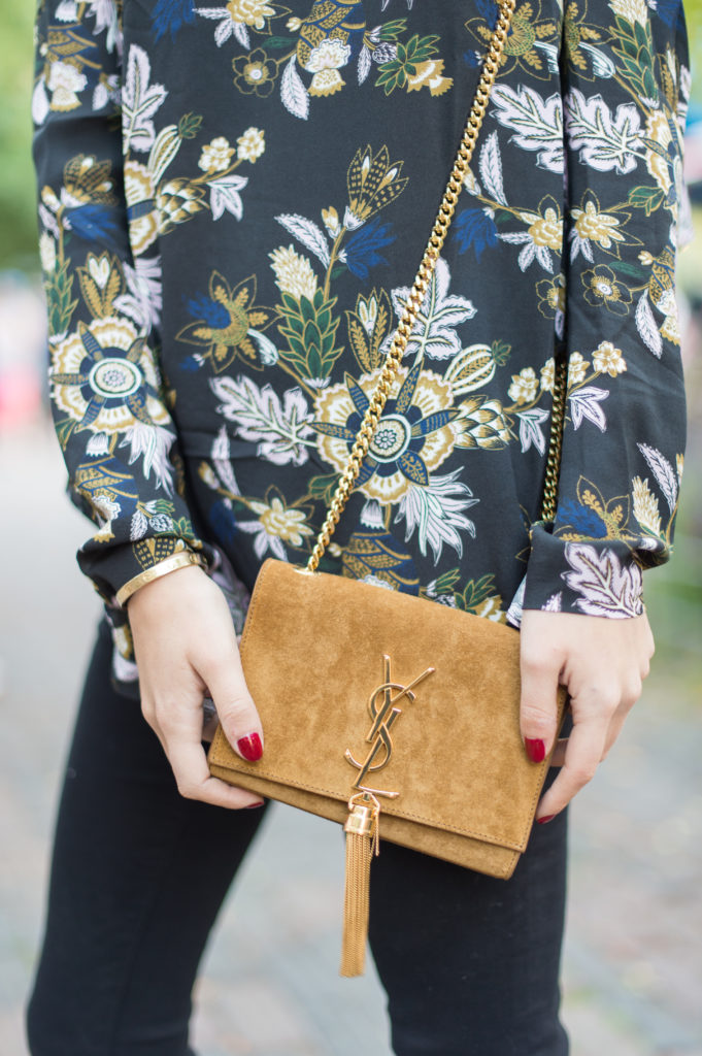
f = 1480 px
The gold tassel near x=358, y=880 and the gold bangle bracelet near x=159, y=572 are 236 millimetres apart.
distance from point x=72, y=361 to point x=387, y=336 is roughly 223 millimetres
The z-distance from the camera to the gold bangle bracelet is 958 millimetres.
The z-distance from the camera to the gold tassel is 946 millimetres.
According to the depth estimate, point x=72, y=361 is 1027 millimetres from the camera.
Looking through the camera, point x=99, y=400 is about 1012 millimetres away.
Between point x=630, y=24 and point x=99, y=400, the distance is 433 millimetres.
